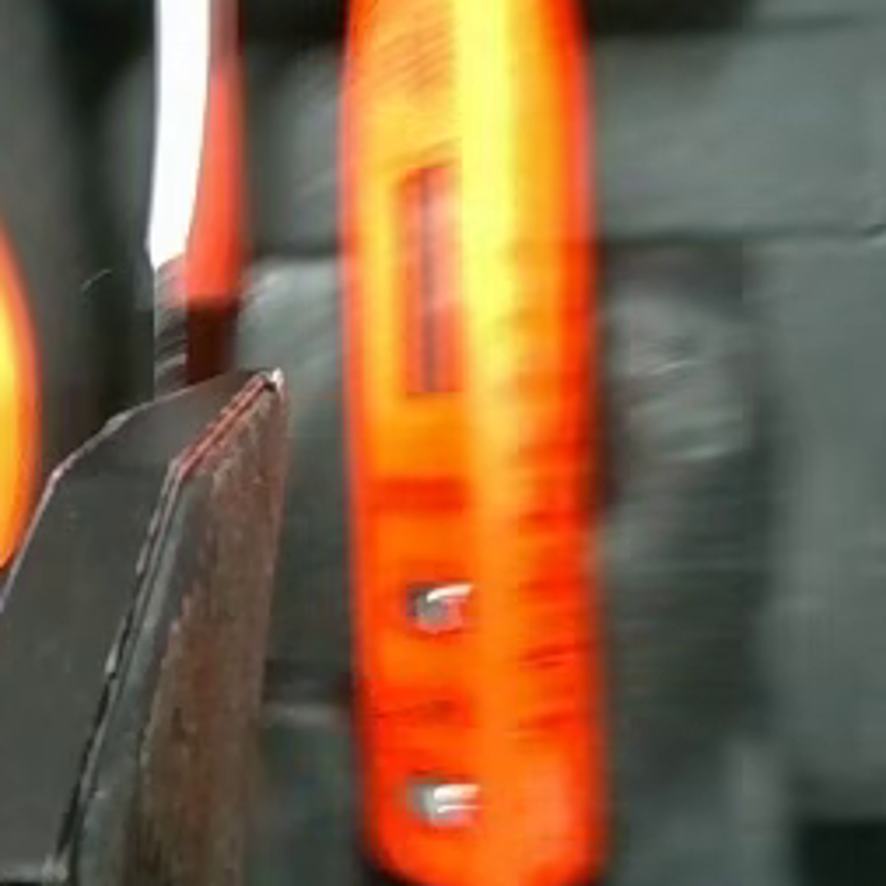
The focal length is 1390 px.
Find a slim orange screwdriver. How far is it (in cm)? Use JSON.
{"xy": [467, 82], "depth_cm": 11.0}
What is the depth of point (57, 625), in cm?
6.6
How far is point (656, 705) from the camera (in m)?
0.118
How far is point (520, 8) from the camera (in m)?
0.111
